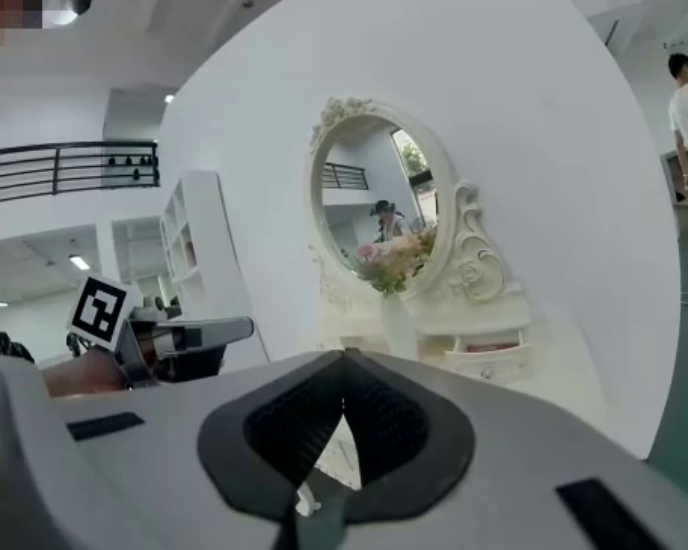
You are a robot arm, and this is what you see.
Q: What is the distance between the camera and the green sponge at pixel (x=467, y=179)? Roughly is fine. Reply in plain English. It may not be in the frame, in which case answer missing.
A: missing
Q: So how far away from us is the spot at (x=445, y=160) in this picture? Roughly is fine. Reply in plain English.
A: 521 mm or so.
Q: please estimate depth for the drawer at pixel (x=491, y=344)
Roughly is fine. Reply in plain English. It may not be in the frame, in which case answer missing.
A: Roughly 480 mm from the viewpoint.
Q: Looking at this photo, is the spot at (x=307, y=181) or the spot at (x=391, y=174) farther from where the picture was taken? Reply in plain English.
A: The spot at (x=307, y=181) is more distant.
